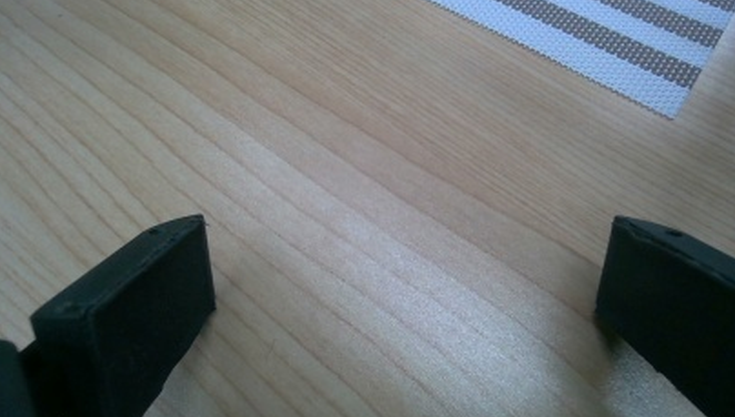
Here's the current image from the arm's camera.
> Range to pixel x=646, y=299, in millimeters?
72
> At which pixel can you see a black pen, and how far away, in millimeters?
can't see any black pen
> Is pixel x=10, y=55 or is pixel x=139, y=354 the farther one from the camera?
pixel x=10, y=55
